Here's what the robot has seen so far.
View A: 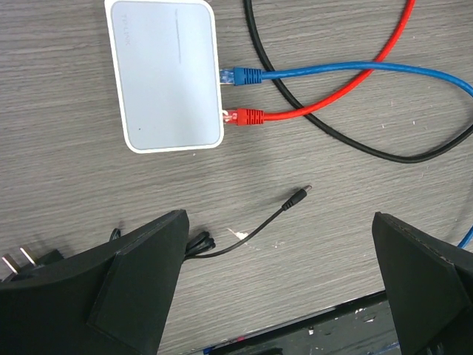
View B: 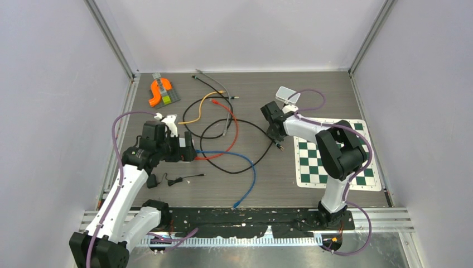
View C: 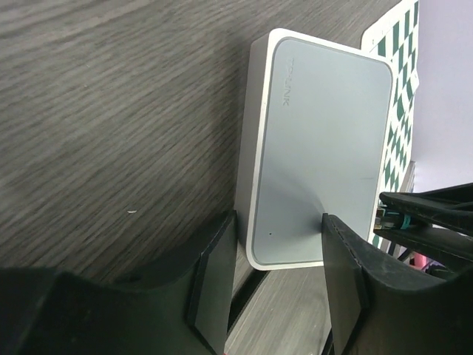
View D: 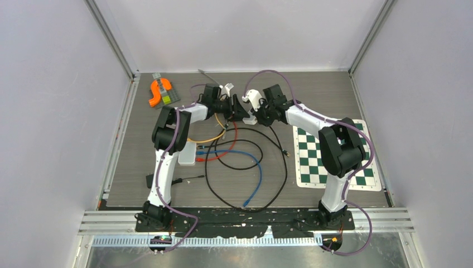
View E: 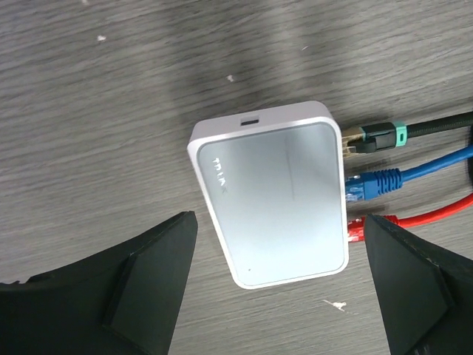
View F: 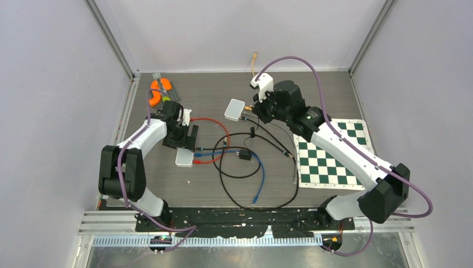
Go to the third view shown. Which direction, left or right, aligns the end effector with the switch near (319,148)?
right
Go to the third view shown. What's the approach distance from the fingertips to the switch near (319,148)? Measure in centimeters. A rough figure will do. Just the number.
2
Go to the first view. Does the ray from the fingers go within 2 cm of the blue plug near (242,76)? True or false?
False
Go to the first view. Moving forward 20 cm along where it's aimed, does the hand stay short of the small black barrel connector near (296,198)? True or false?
False
